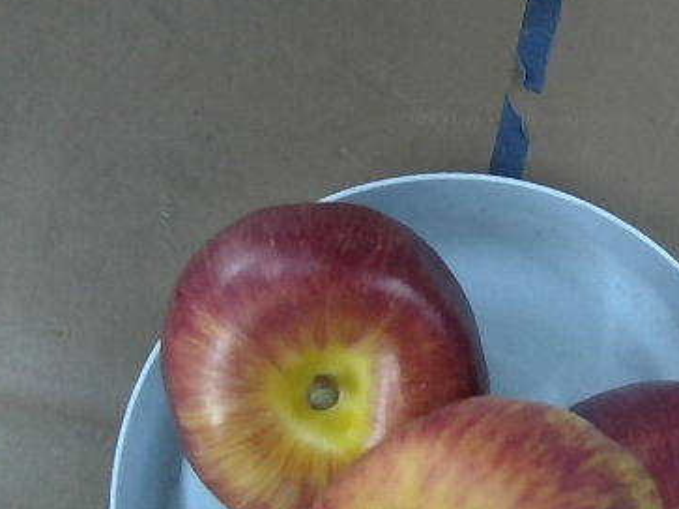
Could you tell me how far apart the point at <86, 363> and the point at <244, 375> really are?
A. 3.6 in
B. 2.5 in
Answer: A
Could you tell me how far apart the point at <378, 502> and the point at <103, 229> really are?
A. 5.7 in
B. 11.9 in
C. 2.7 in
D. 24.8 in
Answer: A
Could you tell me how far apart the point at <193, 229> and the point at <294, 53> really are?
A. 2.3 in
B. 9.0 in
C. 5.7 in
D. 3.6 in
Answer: A
